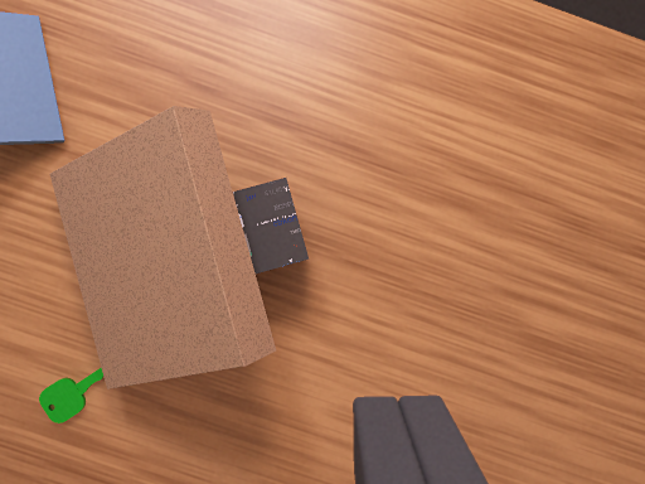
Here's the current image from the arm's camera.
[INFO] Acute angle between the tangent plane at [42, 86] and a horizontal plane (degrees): 36
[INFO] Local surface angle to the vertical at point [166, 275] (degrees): 56
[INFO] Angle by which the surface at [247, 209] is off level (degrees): 0
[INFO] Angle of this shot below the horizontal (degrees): 87
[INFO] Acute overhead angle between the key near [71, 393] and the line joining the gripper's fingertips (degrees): 33
